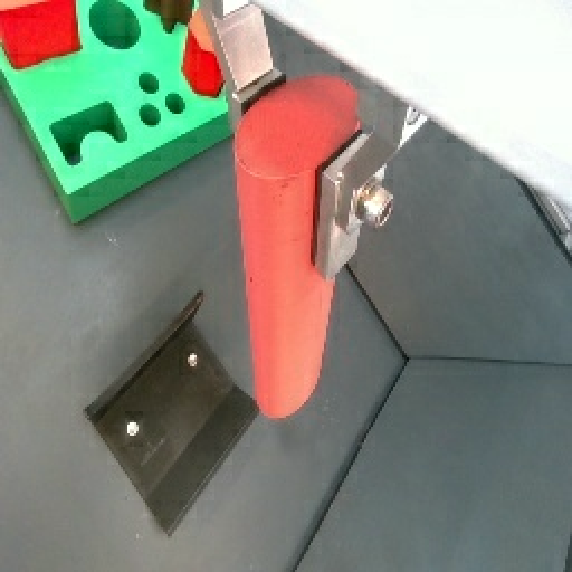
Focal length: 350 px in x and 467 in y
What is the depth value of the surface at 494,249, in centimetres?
43.4 centimetres or so.
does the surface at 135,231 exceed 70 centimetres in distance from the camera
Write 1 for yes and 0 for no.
0
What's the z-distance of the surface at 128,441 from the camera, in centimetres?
About 32.8 centimetres from the camera.
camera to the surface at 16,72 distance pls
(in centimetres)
Maybe 32.7 centimetres.
